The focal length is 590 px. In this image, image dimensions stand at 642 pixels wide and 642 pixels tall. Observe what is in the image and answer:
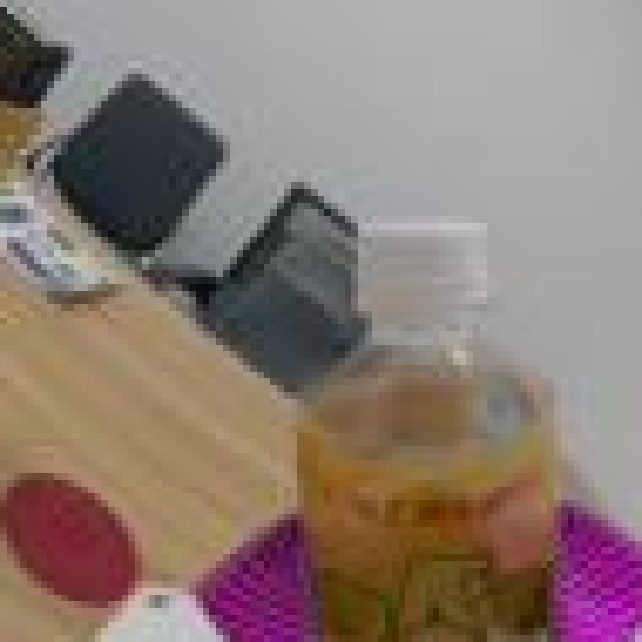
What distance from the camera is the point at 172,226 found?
1490 mm

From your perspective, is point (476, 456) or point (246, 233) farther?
point (246, 233)

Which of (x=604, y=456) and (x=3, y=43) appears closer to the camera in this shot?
(x=3, y=43)

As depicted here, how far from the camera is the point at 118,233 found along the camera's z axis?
1.465 metres

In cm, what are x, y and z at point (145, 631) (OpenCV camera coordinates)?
(-3.3, 5.4, 8.9)

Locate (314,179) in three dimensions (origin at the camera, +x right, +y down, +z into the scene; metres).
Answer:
(-0.027, -0.402, 1.656)

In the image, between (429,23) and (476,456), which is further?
(429,23)

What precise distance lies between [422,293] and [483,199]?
167.4cm

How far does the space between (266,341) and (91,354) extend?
87.1cm

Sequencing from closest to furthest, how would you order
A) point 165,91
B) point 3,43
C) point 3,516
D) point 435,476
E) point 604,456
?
point 435,476 → point 3,516 → point 3,43 → point 604,456 → point 165,91

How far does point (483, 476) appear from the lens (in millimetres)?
94

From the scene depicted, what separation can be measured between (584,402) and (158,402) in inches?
58.03

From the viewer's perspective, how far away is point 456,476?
93 mm

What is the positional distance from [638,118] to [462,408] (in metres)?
1.912

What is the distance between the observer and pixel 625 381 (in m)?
1.528

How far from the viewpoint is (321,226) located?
1.549 meters

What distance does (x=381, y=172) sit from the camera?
65.07 inches

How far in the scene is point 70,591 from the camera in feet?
0.888

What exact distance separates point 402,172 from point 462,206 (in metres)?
0.209

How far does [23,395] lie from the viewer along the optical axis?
379 millimetres

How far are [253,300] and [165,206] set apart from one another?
362 millimetres

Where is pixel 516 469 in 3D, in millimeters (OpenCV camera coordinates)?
(33, 26, 96)

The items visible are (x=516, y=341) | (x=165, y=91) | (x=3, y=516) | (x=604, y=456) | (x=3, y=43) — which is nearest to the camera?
(x=3, y=516)
